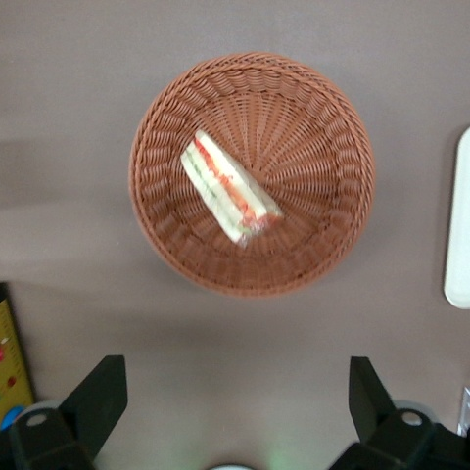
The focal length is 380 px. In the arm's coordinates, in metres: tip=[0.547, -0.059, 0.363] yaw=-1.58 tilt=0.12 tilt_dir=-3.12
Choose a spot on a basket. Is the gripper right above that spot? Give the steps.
Basket: at (282, 119)
Spot straight below the gripper: (254, 225)
Offset right in the image ~ 0.034 m
Offset up in the image ~ 0.106 m
Image right, in the arm's axes = (cos(yaw), sin(yaw)) = (cos(-1.58), sin(-1.58)) = (-0.009, -1.000)
Image up, in the arm's axes = (-sin(yaw), cos(yaw)) = (1.000, -0.009)
Move = offset right * image right + offset up * image up = 0.034 * (-0.009, -1.000) + 0.106 * (1.000, -0.009) = (0.106, -0.035) m
Goal = tip + move = (0.547, -0.059) + (0.106, -0.035) = (0.653, -0.094) m
Length of the move = sqrt(0.106**2 + (-0.035)**2) = 0.112 m
Lined up (within 0.02 m)? 0.112 >= 0.02, so no
